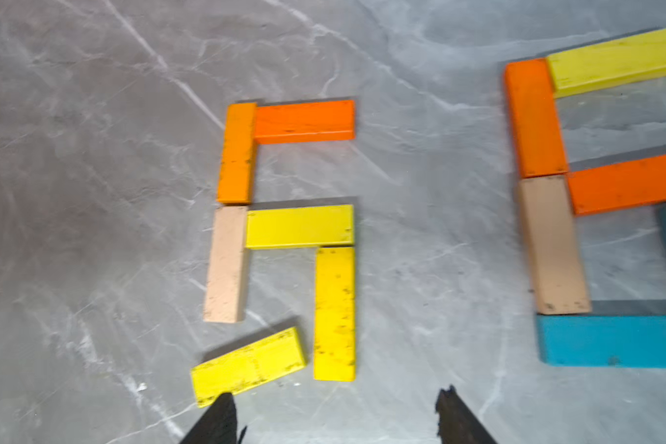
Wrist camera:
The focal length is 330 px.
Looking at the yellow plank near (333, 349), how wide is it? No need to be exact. about 3 cm
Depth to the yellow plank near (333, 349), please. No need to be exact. about 25 cm
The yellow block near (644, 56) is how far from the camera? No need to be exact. about 25 cm
